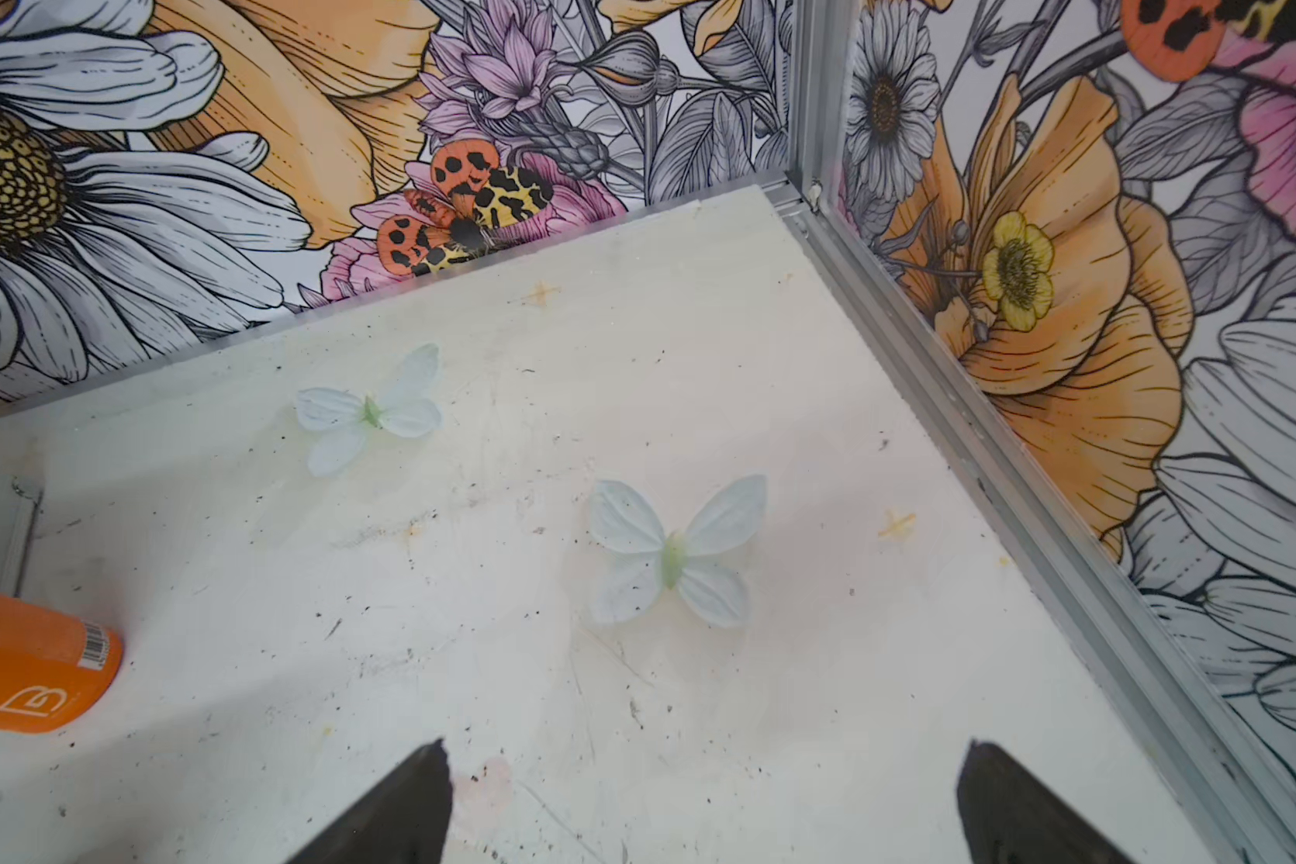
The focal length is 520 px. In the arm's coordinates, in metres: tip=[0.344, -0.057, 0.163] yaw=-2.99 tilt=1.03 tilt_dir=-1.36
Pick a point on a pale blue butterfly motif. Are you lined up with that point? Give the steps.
Pale blue butterfly motif: pixel (340, 415)
Spot straight below the gripper: (737, 803)
Gap right in the image ≈ -0.268 m
Gap up in the image ≈ 0.222 m
Image right, in the arm's axes = (cos(yaw), sin(yaw)) = (cos(-2.99), sin(-2.99)) = (-0.989, -0.151)
Image up, in the arm's axes = (-sin(yaw), cos(yaw)) = (0.151, -0.989)
Move = gap right · image right + gap up · image up = -0.268 · (-0.989, -0.151) + 0.222 · (0.151, -0.989) = (0.299, -0.179) m
Goal = tip + move = (0.344, -0.057) + (0.299, -0.179) = (0.643, -0.236) m
Distance to move = √(0.299² + (-0.179)²) = 0.348 m
Lined up (within 0.02 m)? 0.348 ≥ 0.02, so no
